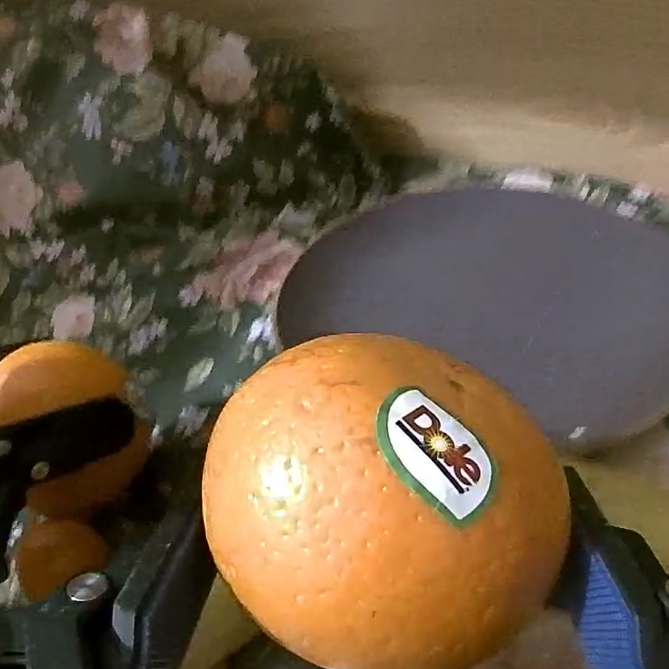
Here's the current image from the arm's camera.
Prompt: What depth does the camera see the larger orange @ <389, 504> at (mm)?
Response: Around 76 millimetres

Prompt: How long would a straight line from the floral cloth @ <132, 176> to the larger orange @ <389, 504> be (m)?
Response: Around 0.313 metres

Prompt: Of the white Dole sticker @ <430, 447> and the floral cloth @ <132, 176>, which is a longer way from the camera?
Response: The floral cloth

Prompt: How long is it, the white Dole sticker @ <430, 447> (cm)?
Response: Around 2.1 centimetres

